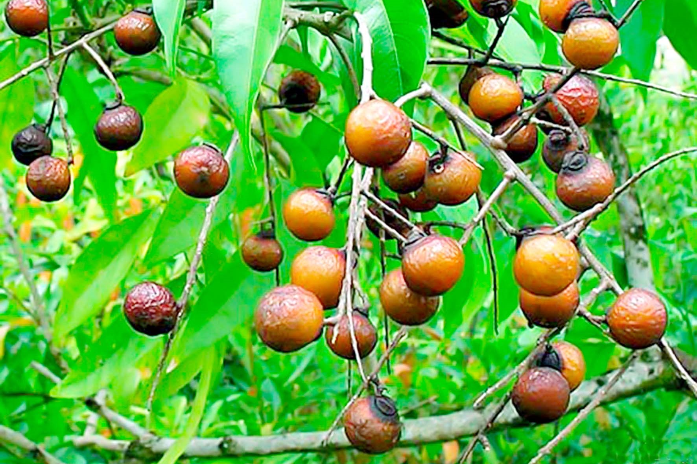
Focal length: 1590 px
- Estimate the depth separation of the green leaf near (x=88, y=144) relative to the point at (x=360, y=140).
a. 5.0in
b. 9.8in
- b. 9.8in
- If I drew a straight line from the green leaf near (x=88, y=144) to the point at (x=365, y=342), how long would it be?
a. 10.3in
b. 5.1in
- a. 10.3in
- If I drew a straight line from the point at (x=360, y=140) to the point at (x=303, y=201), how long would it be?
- 1.2in
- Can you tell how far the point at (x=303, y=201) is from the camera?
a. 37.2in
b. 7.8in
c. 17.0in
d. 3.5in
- c. 17.0in
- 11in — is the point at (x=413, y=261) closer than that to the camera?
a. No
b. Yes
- a. No
